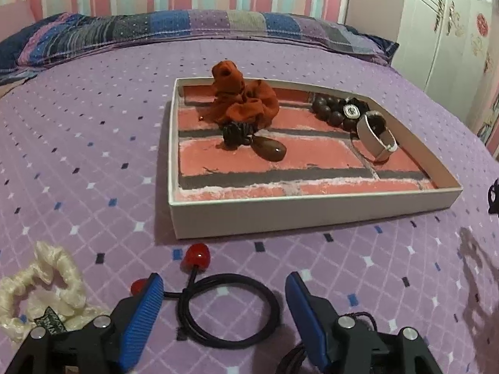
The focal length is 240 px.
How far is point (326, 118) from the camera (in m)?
0.287
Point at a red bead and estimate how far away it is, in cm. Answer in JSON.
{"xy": [198, 255], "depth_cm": 13.6}
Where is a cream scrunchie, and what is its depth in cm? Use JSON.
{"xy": [68, 303], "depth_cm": 9.4}
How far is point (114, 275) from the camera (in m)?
0.133
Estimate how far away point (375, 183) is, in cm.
20.8
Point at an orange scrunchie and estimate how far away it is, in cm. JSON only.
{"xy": [240, 101], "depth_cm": 24.2}
